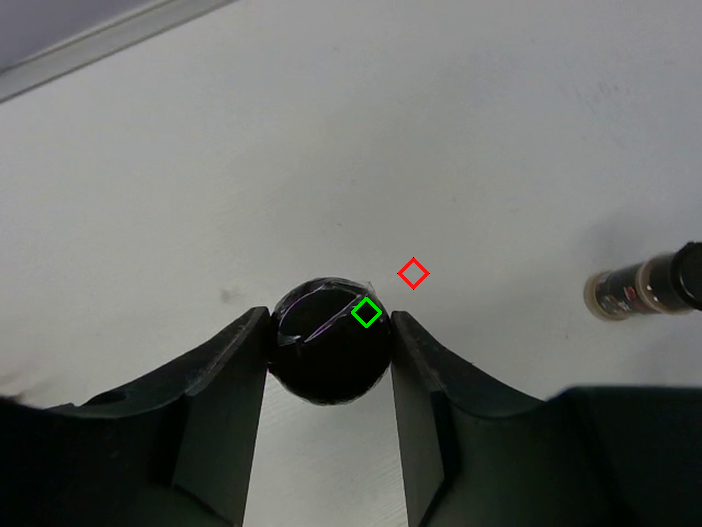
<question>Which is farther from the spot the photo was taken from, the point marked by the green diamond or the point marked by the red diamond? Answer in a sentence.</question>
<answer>Out of the point marked by the green diamond and the point marked by the red diamond, the one further from the camera is the point marked by the red diamond.</answer>
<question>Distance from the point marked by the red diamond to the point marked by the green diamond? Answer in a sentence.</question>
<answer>A string stretched from the point marked by the green diamond to the point marked by the red diamond would measure 0.219 m.</answer>
